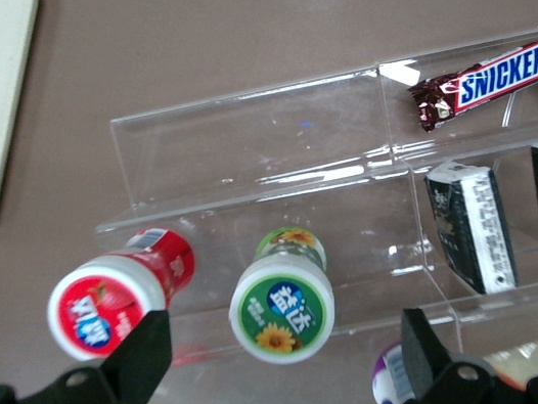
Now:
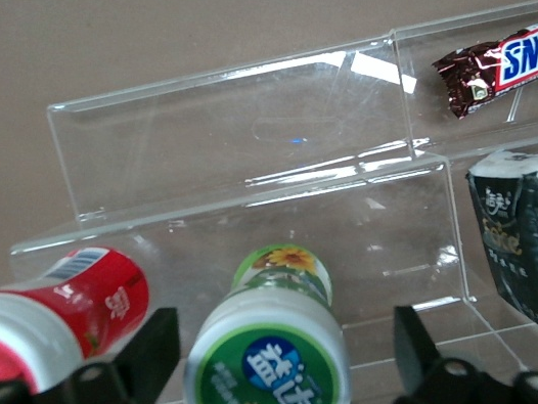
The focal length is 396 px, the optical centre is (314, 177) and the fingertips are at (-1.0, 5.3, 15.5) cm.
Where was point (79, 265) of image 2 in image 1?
[149, 240]
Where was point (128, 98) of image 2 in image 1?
[169, 114]
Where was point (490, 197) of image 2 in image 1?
[437, 195]
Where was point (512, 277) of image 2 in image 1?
[451, 251]
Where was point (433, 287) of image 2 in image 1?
[401, 258]
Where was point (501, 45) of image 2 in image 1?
[459, 76]
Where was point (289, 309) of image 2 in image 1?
[296, 266]
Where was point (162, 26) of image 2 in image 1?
[195, 55]
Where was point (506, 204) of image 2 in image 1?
[445, 200]
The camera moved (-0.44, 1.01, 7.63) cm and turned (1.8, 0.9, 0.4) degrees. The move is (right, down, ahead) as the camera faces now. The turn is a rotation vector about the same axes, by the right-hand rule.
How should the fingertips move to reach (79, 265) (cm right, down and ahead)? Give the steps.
Match in image 1: (149, 240)
Lens distortion: small
Without the rotation = (149, 240) rotated by (-1.8, -0.9, -0.4) degrees = (141, 254)
Parallax in x = 141 − 79 = 62 px
Pixels from centre = 141 − 314 = -173 px
Depth = (focal length × move right − pixels from centre × move ahead) ÷ parallax = (396 × (-0.44) − (-173) × 7.63) ÷ 62 = (-174.24 − (-1319.99)) ÷ 62 = 1145.75 ÷ 62 = 18.5 cm
Right of the camera ≈ -11.1 cm
Down from the camera ≈ 4.2 cm
From the fingertips = (right, down, depth) − fingertips = (-11.1, 4.2, 18.5) − (-1.0, 5.3, 15.5) = (-10.1, -1.1, 3.0) cm
Between the fingers? no
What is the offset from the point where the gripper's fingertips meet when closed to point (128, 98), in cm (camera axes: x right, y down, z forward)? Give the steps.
Match in image 1: (169, 114)
Lens distortion: small
Without the rotation = (169, 114) rotated by (-1.8, -0.9, -0.4) degrees = (162, 127)
Parallax in x = 162 − 128 = 34 px
Pixels from centre = 162 − 314 = -152 px
Depth = (focal length × move right − pixels from centre × move ahead) ÷ parallax = (396 × (-0.44) − (-152) × 7.63) ÷ 34 = (-174.24 − (-1159.76)) ÷ 34 = 985.52 ÷ 34 = 29.0 cm
Right of the camera ≈ -13.8 cm
Down from the camera ≈ -5.8 cm
From the fingertips = (right, down, depth) − fingertips = (-13.8, -5.8, 29.0) − (-1.0, 5.3, 15.5) = (-12.8, -11.1, 13.5) cm
Between the fingers? no
